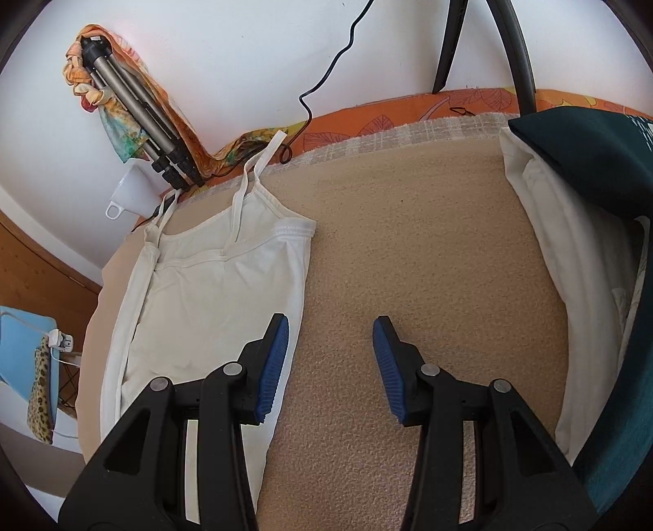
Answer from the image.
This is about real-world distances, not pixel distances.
distance from point x=166, y=291 to point x=448, y=198 - 26.6 cm
the white cup depth from viewpoint - 34.8 cm
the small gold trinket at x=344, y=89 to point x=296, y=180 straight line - not in this picture
blanket (x, y) - x=408, y=245
